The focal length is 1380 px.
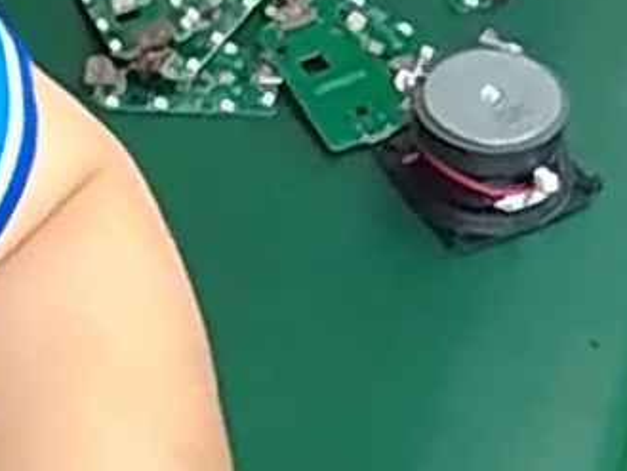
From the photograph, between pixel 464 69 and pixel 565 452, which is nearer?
pixel 565 452

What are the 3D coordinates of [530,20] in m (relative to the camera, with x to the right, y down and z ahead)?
(0.074, -0.074, 0.477)

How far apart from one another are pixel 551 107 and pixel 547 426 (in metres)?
0.09

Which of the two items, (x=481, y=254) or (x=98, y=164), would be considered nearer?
(x=98, y=164)

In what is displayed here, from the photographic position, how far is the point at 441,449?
0.37 metres

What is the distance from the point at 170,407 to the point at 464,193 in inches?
5.88

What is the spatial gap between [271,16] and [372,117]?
0.06 metres

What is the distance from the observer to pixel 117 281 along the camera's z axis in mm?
304

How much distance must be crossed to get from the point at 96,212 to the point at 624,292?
6.71 inches

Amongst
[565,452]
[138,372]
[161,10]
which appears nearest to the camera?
[138,372]

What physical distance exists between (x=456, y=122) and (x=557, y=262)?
5.1 centimetres

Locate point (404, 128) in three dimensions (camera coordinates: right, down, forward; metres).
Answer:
(0.029, -0.033, 0.436)

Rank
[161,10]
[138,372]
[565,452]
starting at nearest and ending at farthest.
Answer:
1. [138,372]
2. [565,452]
3. [161,10]

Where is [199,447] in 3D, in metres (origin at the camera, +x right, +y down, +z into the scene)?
(-0.024, 0.045, 0.293)

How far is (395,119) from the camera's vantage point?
44.0cm

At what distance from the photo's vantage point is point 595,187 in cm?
41.9

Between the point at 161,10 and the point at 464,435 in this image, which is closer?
the point at 464,435

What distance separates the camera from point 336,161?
43.6 centimetres

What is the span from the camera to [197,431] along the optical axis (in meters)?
0.29

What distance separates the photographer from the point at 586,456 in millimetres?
371

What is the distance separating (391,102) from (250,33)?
60 millimetres

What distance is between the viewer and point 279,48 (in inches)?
18.16

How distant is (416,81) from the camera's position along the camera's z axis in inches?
16.11
